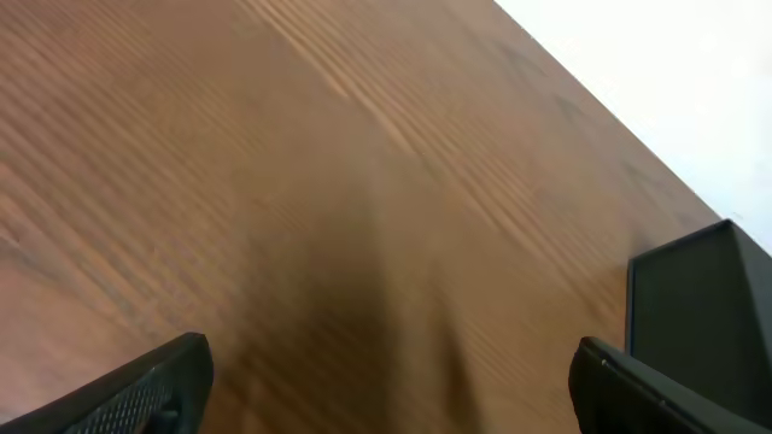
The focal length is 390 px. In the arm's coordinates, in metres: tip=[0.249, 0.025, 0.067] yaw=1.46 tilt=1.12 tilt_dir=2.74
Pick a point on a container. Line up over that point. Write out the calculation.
Container: at (707, 315)
Spot straight below the gripper: (280, 400)
Gap right in the picture ~ 0.253 m
Gap up in the picture ~ 0.062 m
Picture right, in the arm's axes = (cos(yaw), sin(yaw)) = (cos(1.46), sin(1.46)) = (0.111, 0.994)
Picture up, in the arm's axes = (-sin(yaw), cos(yaw)) = (-0.994, 0.111)
Move = gap right * picture right + gap up * picture up = 0.253 * (0.111, 0.994) + 0.062 * (-0.994, 0.111) = (-0.034, 0.258) m
Target = tip + move = (0.249, 0.025) + (-0.034, 0.258) = (0.215, 0.283) m
Length of the move = sqrt((-0.034)**2 + 0.258**2) = 0.260 m
Lined up to begin with (within 0.02 m)? 0.260 >= 0.02, so no
